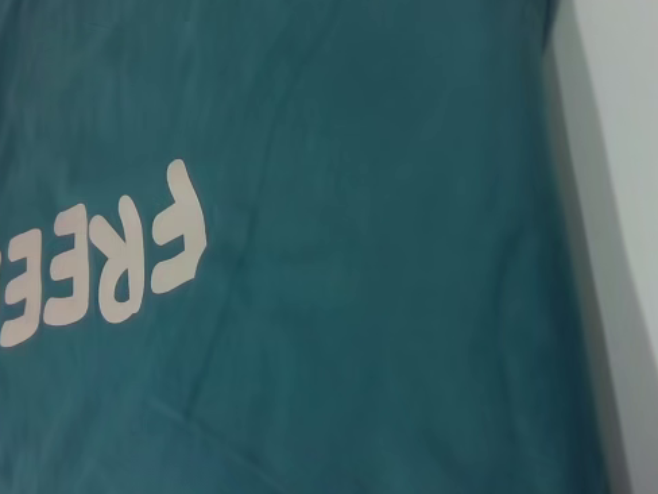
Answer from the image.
> What depth does the camera see the shirt @ (344, 99) at? Use centimeters.
26.3
> Camera distance of pixel (262, 335)? Use centimeters.
27.1
> which is deeper pixel (47, 243) or pixel (597, 166)
pixel (47, 243)
> Which has the larger distance to the camera, pixel (398, 209) or pixel (583, 439)?
pixel (398, 209)
> I want to know how far the shirt @ (344, 99) is from pixel (290, 358). Use centimeters.
8.5
> Tell me how far it is between pixel (398, 209) and pixel (418, 54). Use centimeters.
4.7
> Could you tell me how far apart pixel (262, 335) and pixel (583, 439) really are? Use centimeters.
11.4
> what is distance of pixel (418, 54) to the camera
Use centimeters.
24.4
